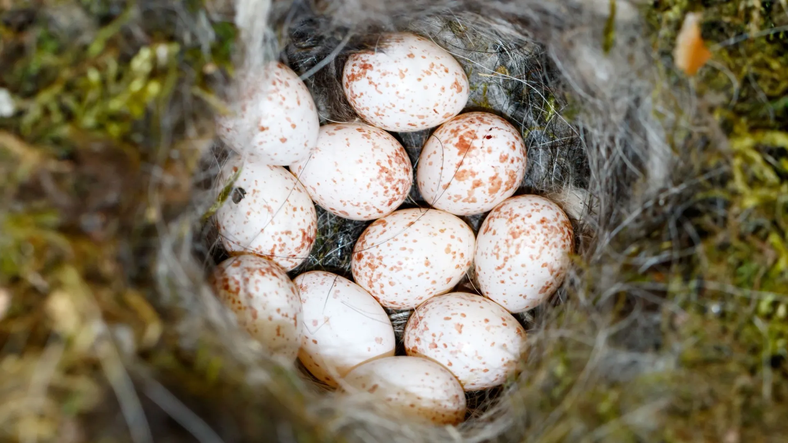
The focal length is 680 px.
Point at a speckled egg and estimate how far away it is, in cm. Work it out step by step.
Position in the image: (356, 171)
Endpoints: (290, 166), (411, 181)
Apparent span = √((411 − 290)² + (181 − 166)²) = 122 px
True span ≈ 1.7 cm
Depth = focal length × true span / apparent span = 680 × 1.7 / 122 = 9.5 cm
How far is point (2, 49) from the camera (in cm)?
6.7
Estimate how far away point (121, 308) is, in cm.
6.4
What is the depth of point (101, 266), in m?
0.064
